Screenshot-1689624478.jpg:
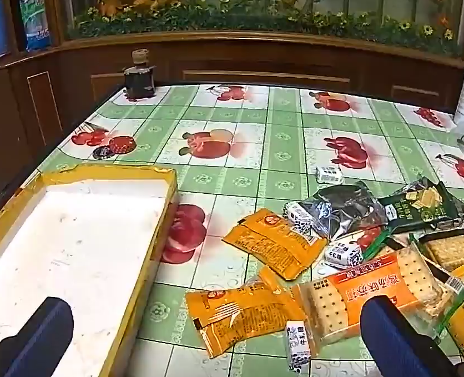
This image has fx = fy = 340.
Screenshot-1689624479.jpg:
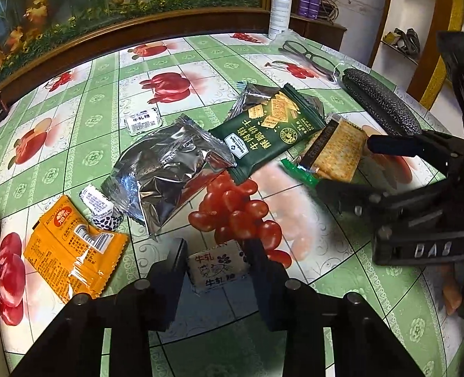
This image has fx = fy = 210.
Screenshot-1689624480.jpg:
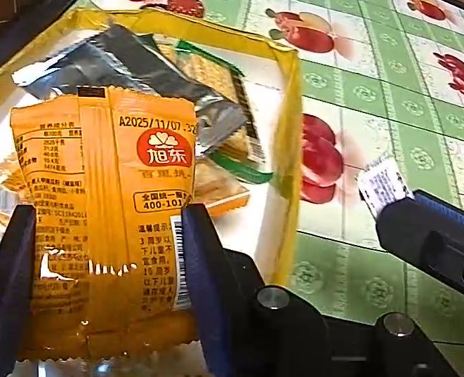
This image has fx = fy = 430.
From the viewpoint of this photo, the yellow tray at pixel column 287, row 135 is 26.9 centimeters away.
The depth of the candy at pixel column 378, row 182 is 15.0 centimeters.
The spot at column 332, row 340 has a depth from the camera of 8.5 centimeters.
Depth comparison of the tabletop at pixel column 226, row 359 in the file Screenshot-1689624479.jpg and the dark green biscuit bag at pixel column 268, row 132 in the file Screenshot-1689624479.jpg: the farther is the dark green biscuit bag.
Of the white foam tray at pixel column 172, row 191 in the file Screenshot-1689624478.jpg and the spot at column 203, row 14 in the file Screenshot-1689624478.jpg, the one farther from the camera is the spot at column 203, row 14 in the file Screenshot-1689624478.jpg.
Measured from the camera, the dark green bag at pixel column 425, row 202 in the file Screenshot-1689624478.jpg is 34.4 centimeters away.
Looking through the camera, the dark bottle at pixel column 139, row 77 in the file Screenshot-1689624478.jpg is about 62.3 centimeters away.
